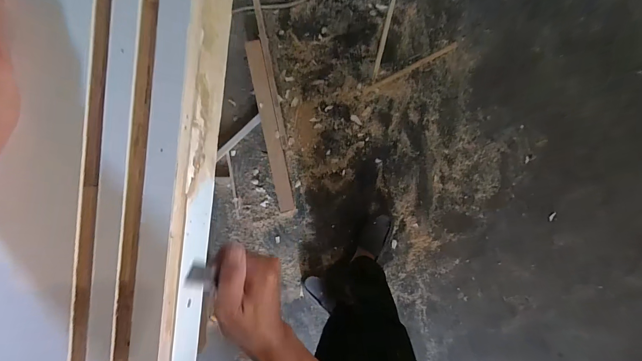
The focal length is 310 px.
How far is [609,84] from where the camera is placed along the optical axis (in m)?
0.940

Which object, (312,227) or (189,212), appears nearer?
(189,212)

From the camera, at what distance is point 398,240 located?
3.486 feet

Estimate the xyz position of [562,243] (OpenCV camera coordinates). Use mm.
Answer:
(852, 221, 1083)

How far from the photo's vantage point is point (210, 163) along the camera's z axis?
9.86 inches

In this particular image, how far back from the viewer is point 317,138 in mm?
1041

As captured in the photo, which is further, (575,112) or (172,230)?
(575,112)

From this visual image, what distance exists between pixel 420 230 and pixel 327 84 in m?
0.587

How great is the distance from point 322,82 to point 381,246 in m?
0.581

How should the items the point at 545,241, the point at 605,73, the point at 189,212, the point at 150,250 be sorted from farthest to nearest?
the point at 545,241, the point at 605,73, the point at 189,212, the point at 150,250

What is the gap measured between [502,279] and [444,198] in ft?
1.261

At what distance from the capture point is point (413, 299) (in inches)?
42.42

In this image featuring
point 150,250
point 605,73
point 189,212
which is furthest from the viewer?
point 605,73

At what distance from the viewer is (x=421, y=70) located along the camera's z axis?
3.338 ft

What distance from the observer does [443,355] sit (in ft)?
3.577

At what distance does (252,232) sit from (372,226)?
412mm

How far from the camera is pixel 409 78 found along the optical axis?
1.016 meters

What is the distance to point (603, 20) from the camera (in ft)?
3.079

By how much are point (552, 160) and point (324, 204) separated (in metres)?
0.856

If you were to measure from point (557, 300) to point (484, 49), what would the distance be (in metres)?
0.932

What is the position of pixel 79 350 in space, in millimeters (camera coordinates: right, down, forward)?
(-165, 116, 210)

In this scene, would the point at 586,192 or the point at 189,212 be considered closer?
the point at 189,212

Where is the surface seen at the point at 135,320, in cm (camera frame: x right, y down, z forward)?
(-12.4, 9.4, 20.5)
